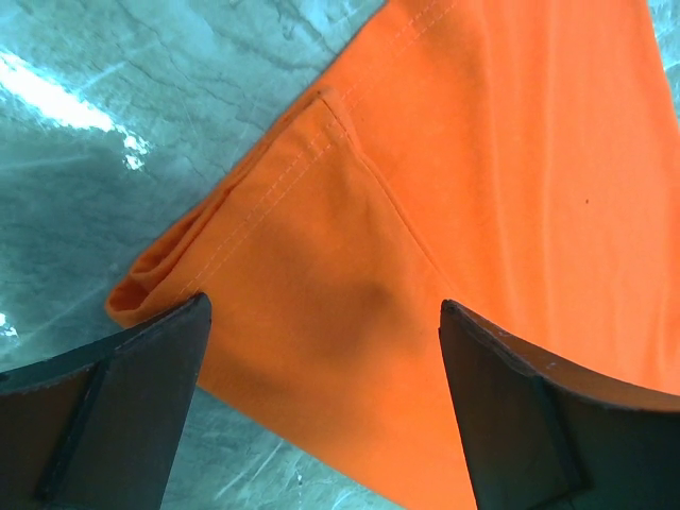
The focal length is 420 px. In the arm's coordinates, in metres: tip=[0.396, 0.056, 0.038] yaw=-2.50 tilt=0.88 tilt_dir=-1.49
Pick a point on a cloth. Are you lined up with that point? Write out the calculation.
Cloth: pixel (480, 158)
Going straight down, the gripper lands at: (289, 291)
Offset right in the picture ~ 0.107 m
Offset up in the picture ~ 0.058 m
Picture right, in the arm's axes = (cos(yaw), sin(yaw)) = (cos(-2.50), sin(-2.50)) = (-0.801, -0.598)
Picture up, in the arm's axes = (-sin(yaw), cos(yaw)) = (0.598, -0.801)
Move = offset right * picture right + offset up * picture up = 0.107 * (-0.801, -0.598) + 0.058 * (0.598, -0.801) = (-0.051, -0.110) m
Target = tip + move = (0.396, 0.056) + (-0.051, -0.110) = (0.345, -0.054) m
Distance to move = sqrt((-0.051)**2 + (-0.110)**2) = 0.121 m
Lined up (within 0.02 m)? 0.121 >= 0.02, so no
